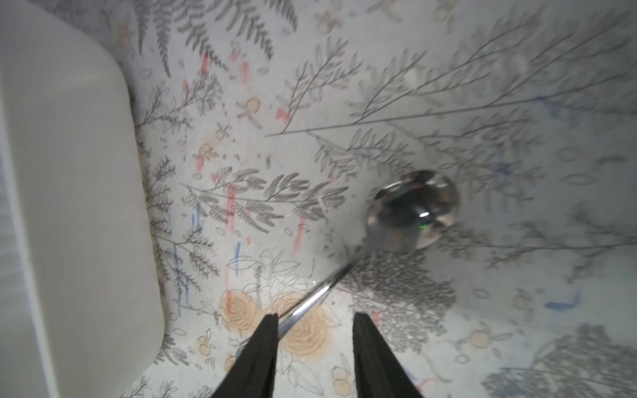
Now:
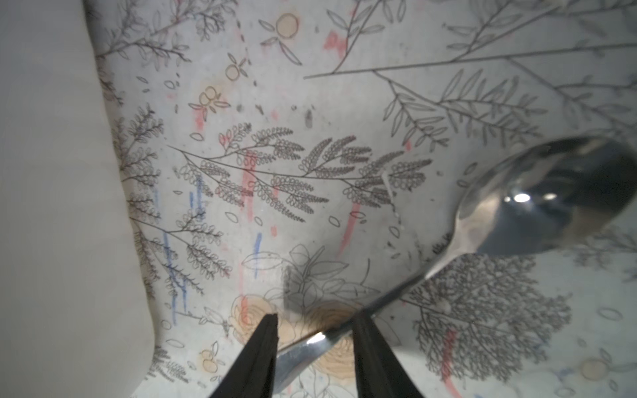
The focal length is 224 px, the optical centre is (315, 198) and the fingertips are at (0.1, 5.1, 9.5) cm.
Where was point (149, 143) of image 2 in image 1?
[166, 181]
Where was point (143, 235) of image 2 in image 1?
[160, 247]
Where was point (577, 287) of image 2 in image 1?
[455, 274]
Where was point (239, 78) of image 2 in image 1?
[224, 137]
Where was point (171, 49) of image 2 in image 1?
[181, 121]
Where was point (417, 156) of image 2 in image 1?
[338, 184]
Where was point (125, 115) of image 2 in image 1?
[151, 163]
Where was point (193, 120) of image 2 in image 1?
[195, 165]
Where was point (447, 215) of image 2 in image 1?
[362, 224]
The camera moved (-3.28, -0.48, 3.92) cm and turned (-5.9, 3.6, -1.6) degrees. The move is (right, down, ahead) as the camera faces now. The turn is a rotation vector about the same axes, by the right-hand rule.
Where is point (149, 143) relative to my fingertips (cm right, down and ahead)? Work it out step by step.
In image 1: (166, 181)
Lens distortion: small
Corrected for the turn = (166, 181) rotated by (5.9, -3.6, 1.6) degrees = (143, 152)
Shift in y = 152 - 143 = 9 px, too small to triangulate
Depth by eye ≈ 10.5 cm
Right of the camera ≈ -7.8 cm
Down from the camera ≈ -2.4 cm
From the fingertips = (right, down, depth) - fingertips = (-7.8, -2.4, 10.5) - (0.1, 5.1, 9.5) = (-7.9, -7.5, 1.0) cm
If I closed now, would that point be between the fingertips? no
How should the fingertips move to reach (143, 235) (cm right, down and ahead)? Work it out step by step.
In image 1: (160, 247)
Lens distortion: small, but non-square pixels can throw off triangulation
Depth by eye ≈ 11.5 cm
Right of the camera = (x - centre x) · depth / focal length = (143 - 315) · 11.5 / 224 = -8.8 cm
Down from the camera = (y - centre y) · depth / focal length = (235 - 198) · 11.5 / 224 = 1.9 cm
From the fingertips = (right, down, depth) - fingertips = (-8.8, 1.9, 11.5) - (0.1, 5.1, 9.5) = (-8.9, -3.2, 2.0) cm
If I closed now, would that point be between the fingertips? no
